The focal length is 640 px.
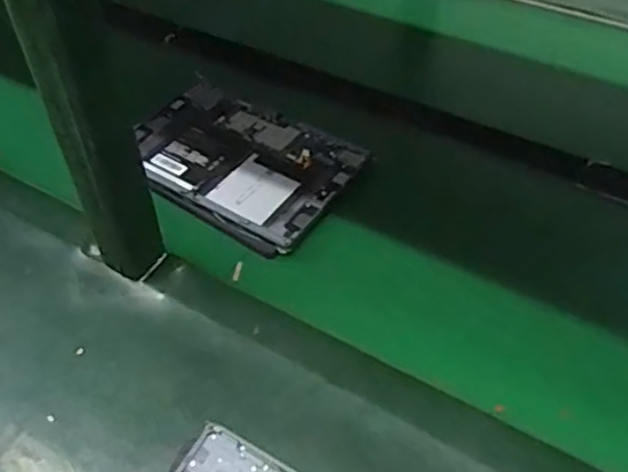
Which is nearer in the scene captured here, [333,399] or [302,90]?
[333,399]

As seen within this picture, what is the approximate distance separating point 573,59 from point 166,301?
2.463 feet

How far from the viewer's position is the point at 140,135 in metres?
0.739

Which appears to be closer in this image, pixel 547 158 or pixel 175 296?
pixel 175 296

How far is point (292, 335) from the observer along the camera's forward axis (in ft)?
1.835

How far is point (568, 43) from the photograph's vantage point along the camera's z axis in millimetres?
1001

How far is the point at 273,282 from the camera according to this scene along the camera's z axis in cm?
60.2

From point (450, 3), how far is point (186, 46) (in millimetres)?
440

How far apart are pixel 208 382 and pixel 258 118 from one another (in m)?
0.348

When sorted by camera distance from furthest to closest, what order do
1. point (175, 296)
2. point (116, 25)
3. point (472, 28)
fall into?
point (472, 28)
point (116, 25)
point (175, 296)

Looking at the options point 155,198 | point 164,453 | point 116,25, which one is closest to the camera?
point 164,453

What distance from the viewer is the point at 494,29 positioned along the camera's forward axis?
102.3 cm

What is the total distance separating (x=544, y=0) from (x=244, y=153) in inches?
23.96

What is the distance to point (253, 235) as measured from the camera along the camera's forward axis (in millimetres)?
634

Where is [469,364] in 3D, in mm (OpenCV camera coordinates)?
(131, 108, 539)

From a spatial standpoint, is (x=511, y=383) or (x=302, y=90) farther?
(x=302, y=90)

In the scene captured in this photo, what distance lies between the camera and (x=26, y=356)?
0.560 meters

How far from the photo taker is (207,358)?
54.2cm

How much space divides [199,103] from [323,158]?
0.604ft

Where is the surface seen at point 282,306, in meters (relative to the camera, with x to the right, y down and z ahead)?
(-0.028, 0.063, 0.581)

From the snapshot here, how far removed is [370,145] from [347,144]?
0.084 ft

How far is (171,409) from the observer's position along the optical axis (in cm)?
51.3

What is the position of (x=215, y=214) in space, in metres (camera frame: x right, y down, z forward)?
(-0.101, -0.022, 0.657)
